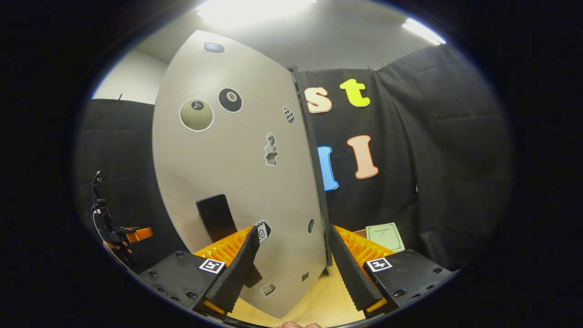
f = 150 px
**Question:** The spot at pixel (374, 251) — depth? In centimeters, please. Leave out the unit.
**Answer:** 7.9

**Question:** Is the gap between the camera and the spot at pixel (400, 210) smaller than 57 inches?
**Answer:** yes

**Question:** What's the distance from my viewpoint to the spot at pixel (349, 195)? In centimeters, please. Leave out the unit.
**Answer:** 79.6

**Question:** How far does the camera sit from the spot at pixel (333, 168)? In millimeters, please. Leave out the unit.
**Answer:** 815

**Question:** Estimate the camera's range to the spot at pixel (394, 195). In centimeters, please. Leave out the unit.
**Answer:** 72.5

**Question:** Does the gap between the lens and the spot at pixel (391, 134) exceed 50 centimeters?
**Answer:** yes

